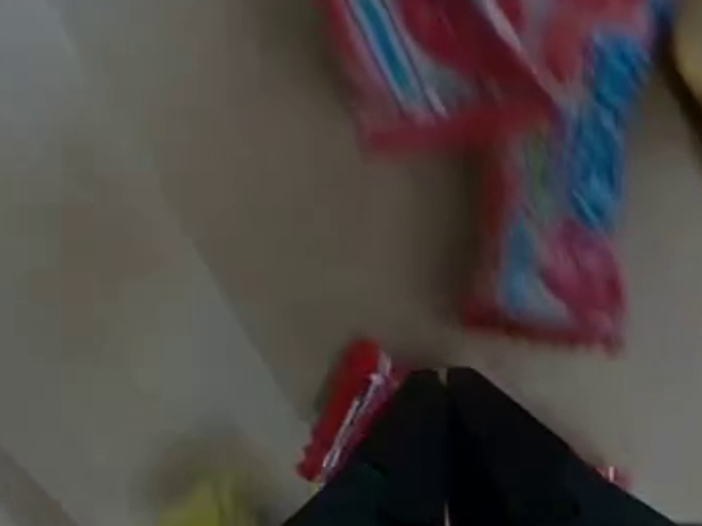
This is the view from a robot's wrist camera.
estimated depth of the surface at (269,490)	12 cm
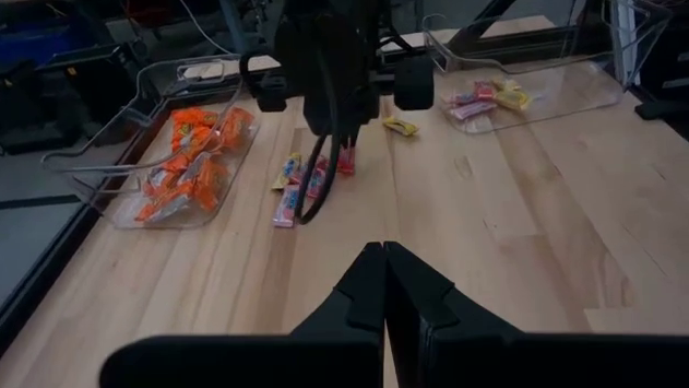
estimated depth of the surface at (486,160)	43 cm
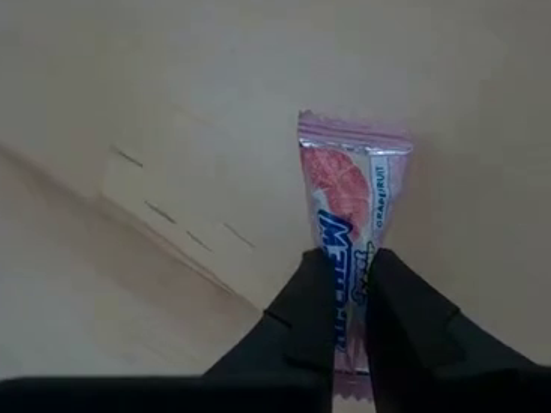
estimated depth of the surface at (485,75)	11 cm
